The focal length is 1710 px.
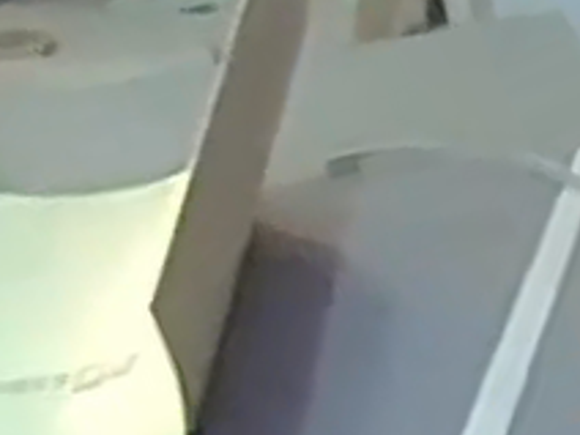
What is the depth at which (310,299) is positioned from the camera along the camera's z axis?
922 mm

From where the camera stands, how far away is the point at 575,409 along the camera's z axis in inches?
32.55

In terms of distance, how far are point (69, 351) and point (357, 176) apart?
0.221 meters

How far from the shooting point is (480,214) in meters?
1.038

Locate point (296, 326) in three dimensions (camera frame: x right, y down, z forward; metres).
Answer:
(0.004, 0.058, 0.904)

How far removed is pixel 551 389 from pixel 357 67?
33.7cm

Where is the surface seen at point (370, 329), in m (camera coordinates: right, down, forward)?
(0.044, 0.061, 0.933)

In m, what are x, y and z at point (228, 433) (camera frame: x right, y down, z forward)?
(-0.030, 0.105, 0.831)

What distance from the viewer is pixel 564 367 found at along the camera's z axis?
0.850 metres

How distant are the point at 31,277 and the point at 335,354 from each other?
0.573 ft

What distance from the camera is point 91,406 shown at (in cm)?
86.3

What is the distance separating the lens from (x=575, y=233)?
951 mm

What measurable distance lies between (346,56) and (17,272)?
0.281 m

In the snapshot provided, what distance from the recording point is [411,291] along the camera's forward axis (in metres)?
0.968

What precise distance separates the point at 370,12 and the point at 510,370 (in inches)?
40.07

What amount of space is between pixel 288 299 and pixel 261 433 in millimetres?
99

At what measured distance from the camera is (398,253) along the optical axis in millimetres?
988

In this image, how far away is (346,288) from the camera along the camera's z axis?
0.947 m
